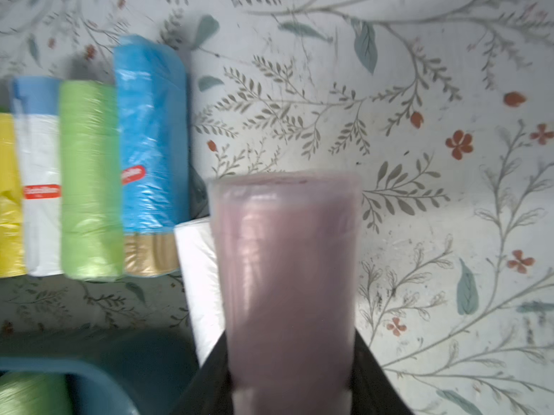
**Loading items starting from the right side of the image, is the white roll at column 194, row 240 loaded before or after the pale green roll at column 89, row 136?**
before

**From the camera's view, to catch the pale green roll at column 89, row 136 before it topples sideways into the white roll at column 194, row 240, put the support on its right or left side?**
right

